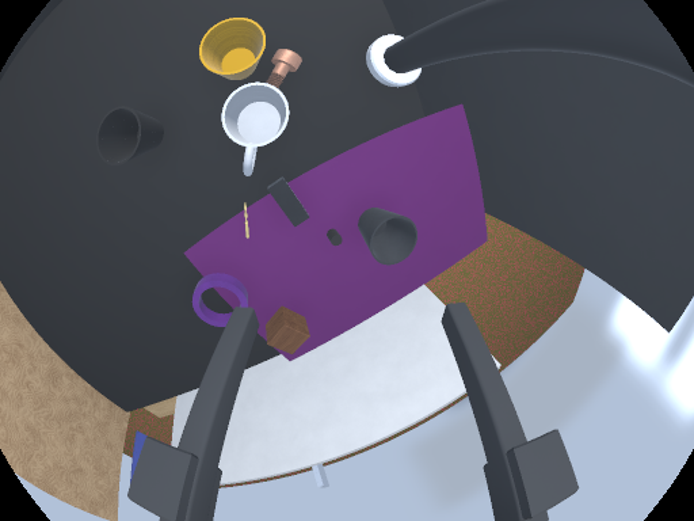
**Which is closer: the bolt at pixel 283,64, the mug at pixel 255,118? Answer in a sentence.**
The bolt is closer to the camera.

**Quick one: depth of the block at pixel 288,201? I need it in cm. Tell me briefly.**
34.0 cm.

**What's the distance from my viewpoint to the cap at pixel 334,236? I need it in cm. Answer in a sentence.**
I'd estimate 37.9 cm.

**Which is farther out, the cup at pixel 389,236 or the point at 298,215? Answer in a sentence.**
I think the cup at pixel 389,236.

